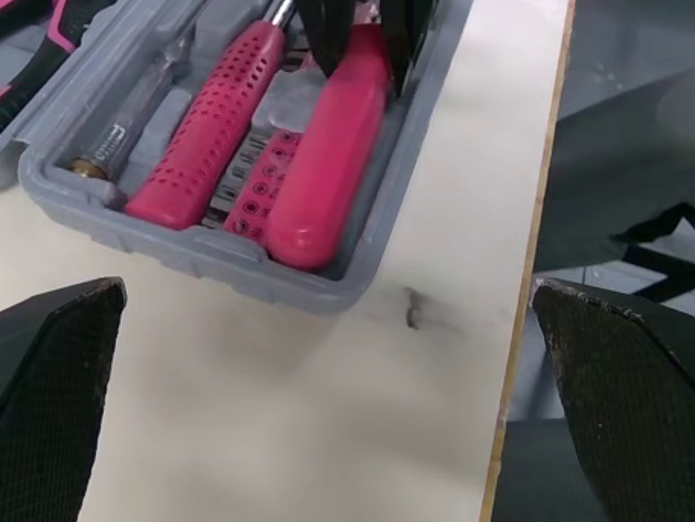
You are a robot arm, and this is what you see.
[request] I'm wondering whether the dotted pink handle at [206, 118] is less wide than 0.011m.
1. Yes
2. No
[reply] 2.
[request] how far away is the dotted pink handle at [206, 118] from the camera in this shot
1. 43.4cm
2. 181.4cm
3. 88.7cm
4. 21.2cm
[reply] 4.
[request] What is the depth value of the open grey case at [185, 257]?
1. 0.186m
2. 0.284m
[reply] 1.
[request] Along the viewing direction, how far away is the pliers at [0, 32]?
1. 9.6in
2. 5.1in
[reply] 1.
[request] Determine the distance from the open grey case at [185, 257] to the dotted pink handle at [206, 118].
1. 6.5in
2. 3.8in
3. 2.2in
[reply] 3.
